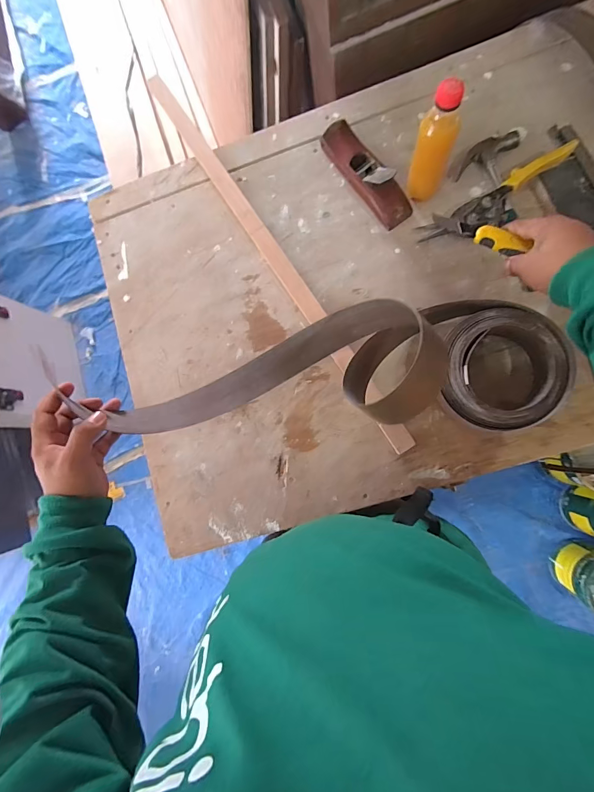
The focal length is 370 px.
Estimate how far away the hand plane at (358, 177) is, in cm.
59.2
